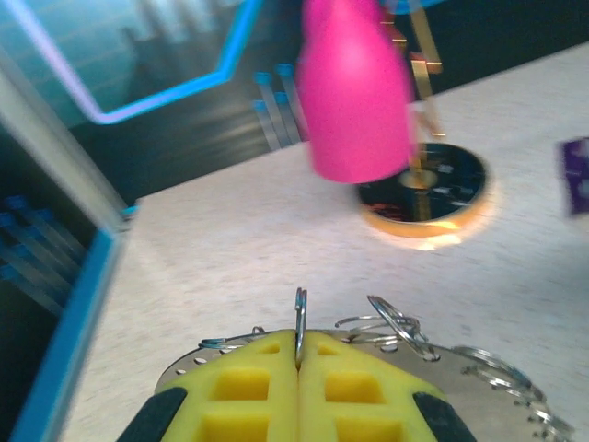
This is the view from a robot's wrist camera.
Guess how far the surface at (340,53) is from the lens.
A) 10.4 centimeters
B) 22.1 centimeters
B

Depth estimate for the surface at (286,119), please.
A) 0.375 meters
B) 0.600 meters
B

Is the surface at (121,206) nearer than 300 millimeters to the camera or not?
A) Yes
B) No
B

